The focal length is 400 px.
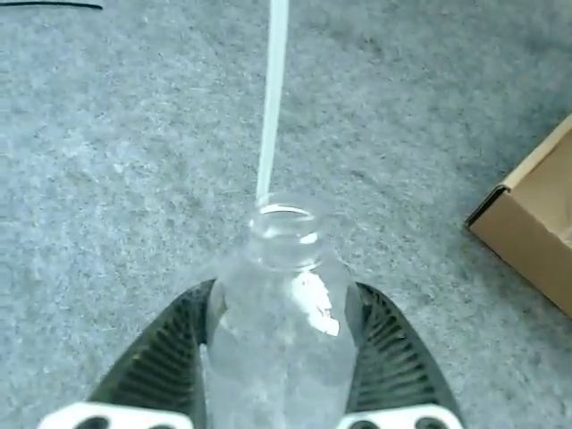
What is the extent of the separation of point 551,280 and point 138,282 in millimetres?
203

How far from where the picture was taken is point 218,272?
0.203 meters

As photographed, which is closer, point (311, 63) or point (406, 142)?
point (406, 142)

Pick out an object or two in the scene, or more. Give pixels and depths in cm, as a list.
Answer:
- box (527, 224): 19.2 cm
- tube (273, 99): 26.0 cm

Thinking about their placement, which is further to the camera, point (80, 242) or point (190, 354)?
point (80, 242)

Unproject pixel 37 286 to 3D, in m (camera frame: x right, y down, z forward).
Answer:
(-0.123, 0.034, 0.192)

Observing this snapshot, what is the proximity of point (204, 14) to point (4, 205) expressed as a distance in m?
0.190

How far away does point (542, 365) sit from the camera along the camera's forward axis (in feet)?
0.636

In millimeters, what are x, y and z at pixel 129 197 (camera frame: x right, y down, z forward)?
(-91, -9, 220)

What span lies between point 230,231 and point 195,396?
0.136 meters

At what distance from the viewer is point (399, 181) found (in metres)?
0.240

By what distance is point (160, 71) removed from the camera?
269 millimetres

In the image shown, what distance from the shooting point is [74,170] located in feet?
0.739

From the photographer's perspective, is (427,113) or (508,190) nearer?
(508,190)

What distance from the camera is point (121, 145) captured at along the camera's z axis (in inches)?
9.30

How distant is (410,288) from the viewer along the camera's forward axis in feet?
0.681

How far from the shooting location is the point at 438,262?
0.709 feet

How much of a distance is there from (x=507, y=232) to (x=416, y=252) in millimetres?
45
